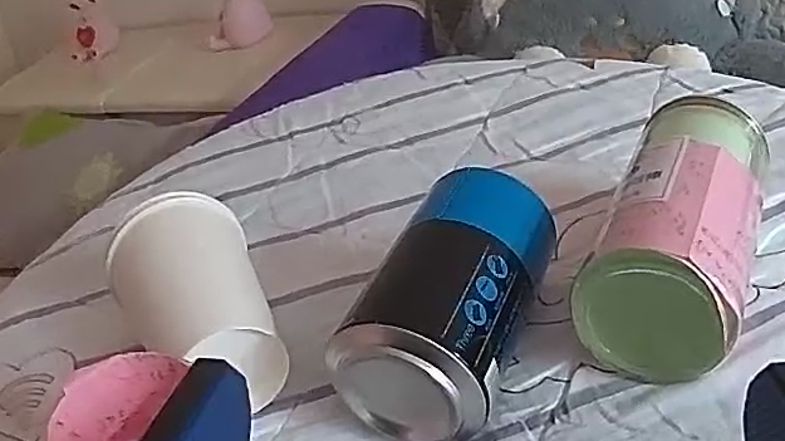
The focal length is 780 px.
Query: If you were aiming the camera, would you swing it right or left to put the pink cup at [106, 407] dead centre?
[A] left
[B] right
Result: [A] left
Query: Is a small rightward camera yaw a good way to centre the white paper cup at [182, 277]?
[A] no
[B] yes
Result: [A] no
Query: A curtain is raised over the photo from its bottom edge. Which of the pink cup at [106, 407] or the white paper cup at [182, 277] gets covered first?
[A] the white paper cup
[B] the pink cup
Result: [B] the pink cup
